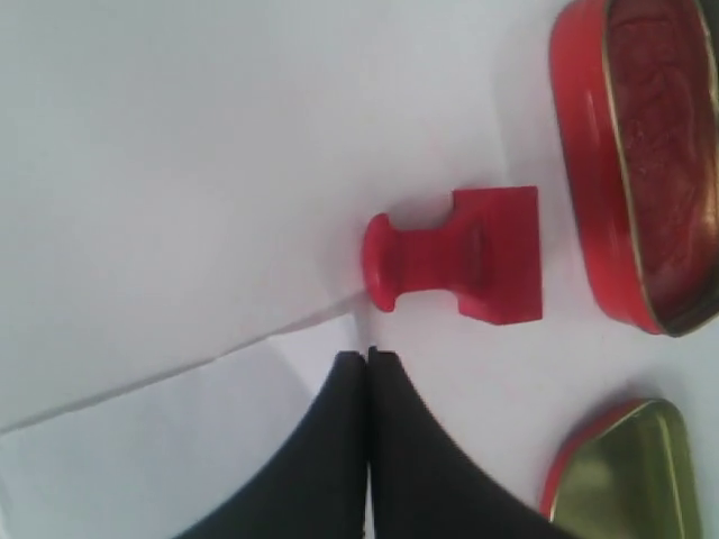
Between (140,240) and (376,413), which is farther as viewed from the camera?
(140,240)

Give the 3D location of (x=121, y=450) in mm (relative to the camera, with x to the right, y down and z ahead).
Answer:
(-57, 50, 135)

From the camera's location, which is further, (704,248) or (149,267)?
(704,248)

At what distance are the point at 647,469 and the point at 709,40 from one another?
17.5cm

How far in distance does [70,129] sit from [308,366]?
86 mm

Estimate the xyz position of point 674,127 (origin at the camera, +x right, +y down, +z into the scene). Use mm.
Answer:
(124, -46, 219)

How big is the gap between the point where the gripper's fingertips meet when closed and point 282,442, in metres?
0.05

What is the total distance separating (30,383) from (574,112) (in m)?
0.18

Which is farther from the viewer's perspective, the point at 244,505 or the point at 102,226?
the point at 102,226

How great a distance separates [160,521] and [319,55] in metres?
0.13

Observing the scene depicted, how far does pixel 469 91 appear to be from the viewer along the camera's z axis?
0.18m

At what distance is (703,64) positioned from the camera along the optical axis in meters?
0.22

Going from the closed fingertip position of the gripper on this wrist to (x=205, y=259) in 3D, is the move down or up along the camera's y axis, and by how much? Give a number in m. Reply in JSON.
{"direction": "up", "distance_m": 0.028}

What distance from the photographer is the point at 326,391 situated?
97 mm

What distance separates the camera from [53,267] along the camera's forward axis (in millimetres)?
128

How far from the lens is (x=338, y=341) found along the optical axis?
0.16 metres

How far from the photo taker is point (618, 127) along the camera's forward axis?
17.9cm

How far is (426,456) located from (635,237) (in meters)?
0.14

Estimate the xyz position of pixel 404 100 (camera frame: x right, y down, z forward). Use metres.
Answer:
(0.014, -0.044, 0.169)

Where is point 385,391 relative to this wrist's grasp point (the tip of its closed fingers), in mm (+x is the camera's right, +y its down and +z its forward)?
(3, -6, -23)

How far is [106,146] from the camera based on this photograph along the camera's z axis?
0.437 feet

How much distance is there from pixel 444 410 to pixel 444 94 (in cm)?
10.2

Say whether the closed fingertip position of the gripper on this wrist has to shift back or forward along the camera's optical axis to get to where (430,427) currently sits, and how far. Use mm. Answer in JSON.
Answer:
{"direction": "back", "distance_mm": 34}

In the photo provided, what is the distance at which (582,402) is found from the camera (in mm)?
213

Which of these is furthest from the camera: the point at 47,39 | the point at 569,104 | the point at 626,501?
the point at 626,501

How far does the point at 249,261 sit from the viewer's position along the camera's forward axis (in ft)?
0.49

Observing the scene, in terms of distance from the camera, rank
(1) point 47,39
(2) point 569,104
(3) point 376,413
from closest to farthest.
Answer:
1. (3) point 376,413
2. (1) point 47,39
3. (2) point 569,104
